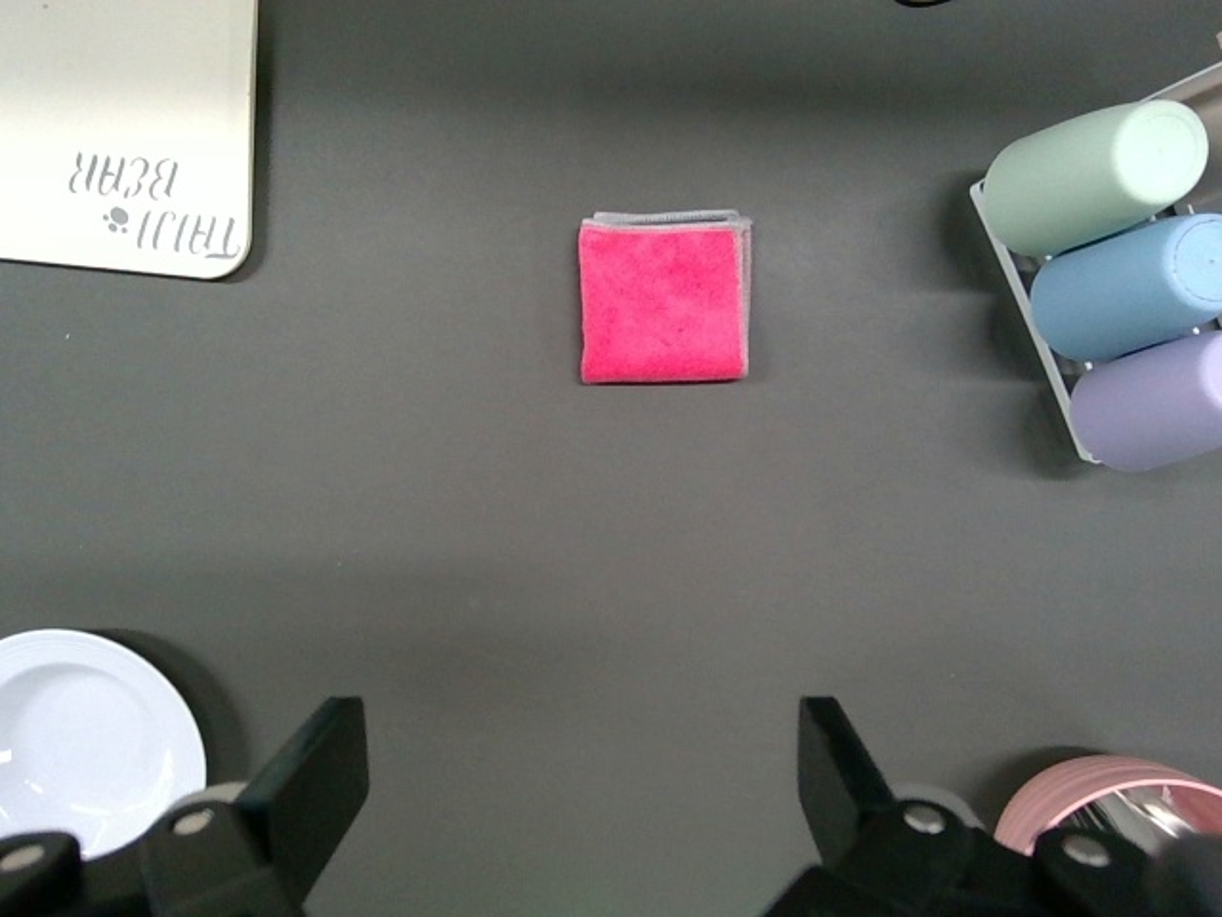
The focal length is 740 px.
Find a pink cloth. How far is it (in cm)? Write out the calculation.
Pixel: (663, 285)
Edges: (583, 298), (747, 298)
Size in the image = 747 - 583 = 164 px
Physical size ≈ 11.8 cm
Depth = focal length · physical size / size in the image = 740 · 11.8 / 164 = 53.2 cm
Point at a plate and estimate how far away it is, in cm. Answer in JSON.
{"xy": [100, 736], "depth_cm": 60.8}
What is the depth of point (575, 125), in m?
0.535
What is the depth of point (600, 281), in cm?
53.3
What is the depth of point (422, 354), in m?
0.563
